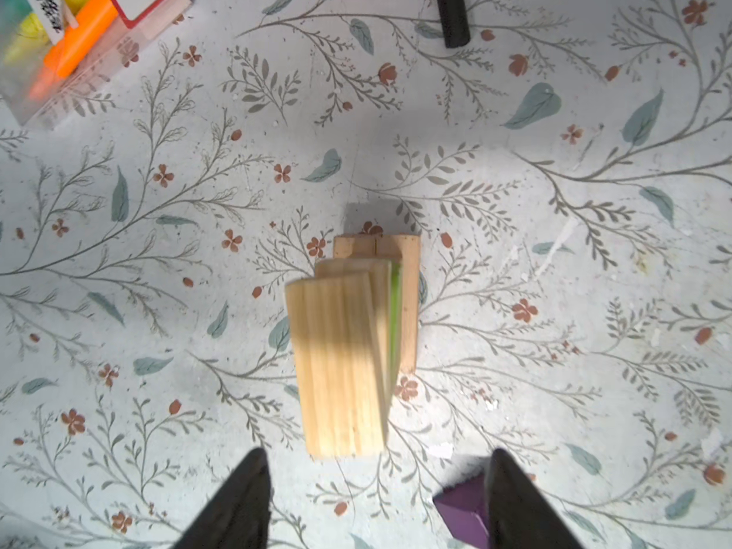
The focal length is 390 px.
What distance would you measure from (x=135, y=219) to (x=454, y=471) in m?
0.27

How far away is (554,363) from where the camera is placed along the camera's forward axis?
244mm

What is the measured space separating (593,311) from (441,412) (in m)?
0.11

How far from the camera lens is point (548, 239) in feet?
0.77

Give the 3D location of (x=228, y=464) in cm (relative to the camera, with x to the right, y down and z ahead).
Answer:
(-9.6, 12.3, 29.1)

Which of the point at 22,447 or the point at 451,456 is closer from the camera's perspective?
the point at 451,456

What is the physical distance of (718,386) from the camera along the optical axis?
231 millimetres

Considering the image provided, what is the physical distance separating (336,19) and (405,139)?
81 millimetres

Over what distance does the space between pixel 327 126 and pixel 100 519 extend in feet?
1.04

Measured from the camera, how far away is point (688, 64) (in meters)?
0.21

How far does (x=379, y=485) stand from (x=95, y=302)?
0.761 ft

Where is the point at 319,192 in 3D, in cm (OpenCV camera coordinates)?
(-3.0, -5.0, 25.3)

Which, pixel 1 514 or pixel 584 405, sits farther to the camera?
pixel 1 514

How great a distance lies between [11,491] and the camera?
32.5 centimetres

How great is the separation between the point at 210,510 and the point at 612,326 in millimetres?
239

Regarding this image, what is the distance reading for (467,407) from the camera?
0.26 metres

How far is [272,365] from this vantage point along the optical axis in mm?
275

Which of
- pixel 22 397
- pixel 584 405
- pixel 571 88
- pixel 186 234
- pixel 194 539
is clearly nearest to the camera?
pixel 194 539

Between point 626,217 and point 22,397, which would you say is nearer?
point 626,217

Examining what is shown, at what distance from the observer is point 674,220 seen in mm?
221

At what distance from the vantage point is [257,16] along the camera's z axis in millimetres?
243

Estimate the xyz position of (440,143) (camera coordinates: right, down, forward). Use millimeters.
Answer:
(45, -76, 236)

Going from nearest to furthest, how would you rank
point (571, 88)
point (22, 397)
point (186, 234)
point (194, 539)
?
1. point (194, 539)
2. point (571, 88)
3. point (186, 234)
4. point (22, 397)
